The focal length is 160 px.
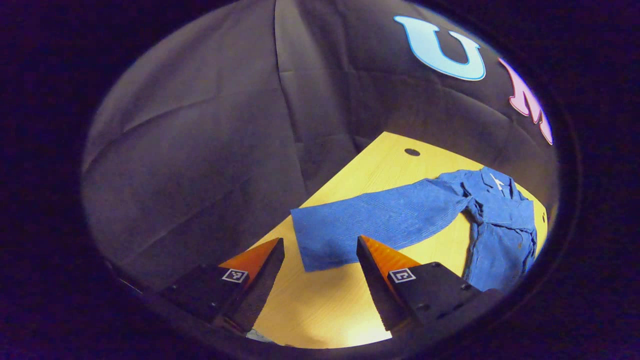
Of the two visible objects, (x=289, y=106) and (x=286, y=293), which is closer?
(x=286, y=293)

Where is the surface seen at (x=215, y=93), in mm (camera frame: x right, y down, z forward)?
(-283, -280, 298)

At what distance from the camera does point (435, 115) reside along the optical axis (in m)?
0.386

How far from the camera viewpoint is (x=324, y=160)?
0.674 metres

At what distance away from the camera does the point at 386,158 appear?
0.406 metres

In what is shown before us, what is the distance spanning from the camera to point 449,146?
422mm

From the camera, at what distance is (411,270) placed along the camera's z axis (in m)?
0.070

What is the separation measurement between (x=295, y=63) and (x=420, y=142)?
0.544m

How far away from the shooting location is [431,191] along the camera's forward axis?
0.913 feet

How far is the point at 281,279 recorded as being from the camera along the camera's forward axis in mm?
169

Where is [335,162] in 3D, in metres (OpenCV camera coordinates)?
(0.073, -0.110, 0.710)

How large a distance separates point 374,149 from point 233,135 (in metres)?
0.421

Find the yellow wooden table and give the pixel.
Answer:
(320, 310)

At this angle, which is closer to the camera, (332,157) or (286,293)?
(286,293)

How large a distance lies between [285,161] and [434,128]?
0.560 meters

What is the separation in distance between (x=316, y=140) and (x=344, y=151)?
16.0 cm

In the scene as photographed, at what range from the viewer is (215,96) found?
1.003 feet

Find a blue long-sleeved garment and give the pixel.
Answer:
[500,220]

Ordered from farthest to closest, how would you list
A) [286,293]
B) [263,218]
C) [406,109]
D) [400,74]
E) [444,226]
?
[263,218]
[406,109]
[400,74]
[444,226]
[286,293]
